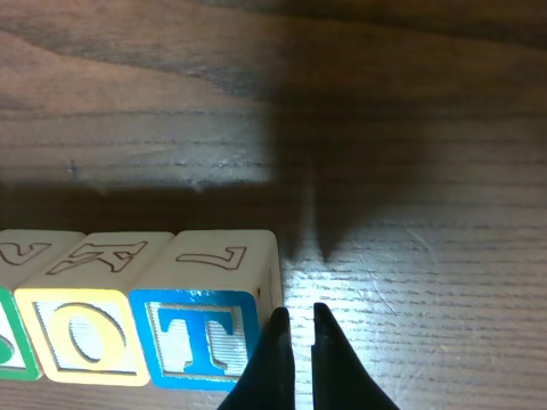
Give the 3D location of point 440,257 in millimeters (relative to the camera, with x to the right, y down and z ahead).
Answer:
(47, 15, 102)

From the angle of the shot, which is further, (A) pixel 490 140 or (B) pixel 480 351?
(B) pixel 480 351

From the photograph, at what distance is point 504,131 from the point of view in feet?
0.287

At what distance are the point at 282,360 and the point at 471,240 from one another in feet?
0.210

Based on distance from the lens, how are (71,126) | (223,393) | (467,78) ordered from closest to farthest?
(467,78) → (71,126) → (223,393)

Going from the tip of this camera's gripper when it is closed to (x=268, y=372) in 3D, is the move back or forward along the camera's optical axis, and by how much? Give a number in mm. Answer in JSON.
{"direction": "back", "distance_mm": 31}

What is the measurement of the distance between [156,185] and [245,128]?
0.032 meters

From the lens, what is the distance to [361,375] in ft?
0.200

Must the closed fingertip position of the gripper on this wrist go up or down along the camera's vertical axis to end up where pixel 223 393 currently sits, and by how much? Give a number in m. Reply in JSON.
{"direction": "down", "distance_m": 0.034}

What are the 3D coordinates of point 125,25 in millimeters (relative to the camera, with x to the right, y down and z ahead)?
(-37, -45, 94)

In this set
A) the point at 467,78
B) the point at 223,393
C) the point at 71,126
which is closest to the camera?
the point at 467,78

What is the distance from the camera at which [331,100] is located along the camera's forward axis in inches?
3.62

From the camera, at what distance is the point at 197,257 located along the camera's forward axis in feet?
0.313

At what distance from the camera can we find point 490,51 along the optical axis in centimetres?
8.2

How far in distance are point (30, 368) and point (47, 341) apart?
0.042 ft

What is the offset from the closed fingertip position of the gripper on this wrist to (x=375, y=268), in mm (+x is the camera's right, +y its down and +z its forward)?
(25, -16, 12)

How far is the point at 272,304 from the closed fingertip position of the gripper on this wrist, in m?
0.010

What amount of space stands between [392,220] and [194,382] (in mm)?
66

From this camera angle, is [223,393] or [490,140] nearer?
[490,140]

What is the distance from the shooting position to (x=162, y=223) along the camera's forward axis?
0.371ft

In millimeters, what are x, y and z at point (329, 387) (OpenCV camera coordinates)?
(9, 29, 58)

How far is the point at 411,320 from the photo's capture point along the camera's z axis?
111 millimetres

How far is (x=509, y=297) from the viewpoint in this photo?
103 mm

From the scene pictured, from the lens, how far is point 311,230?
0.106 m

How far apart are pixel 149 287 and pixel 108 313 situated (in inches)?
0.53

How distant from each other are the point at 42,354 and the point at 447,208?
0.368ft

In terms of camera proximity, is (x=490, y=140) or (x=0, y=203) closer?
(x=490, y=140)
